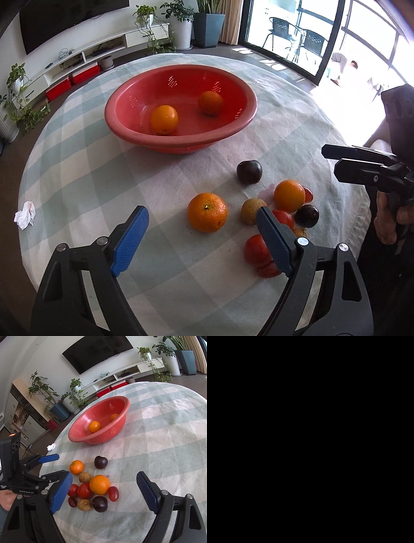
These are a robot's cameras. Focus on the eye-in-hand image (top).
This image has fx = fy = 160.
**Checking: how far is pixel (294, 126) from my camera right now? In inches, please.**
9.7

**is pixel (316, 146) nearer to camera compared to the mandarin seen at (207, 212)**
no

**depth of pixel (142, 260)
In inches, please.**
5.1

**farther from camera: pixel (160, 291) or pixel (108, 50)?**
pixel (108, 50)

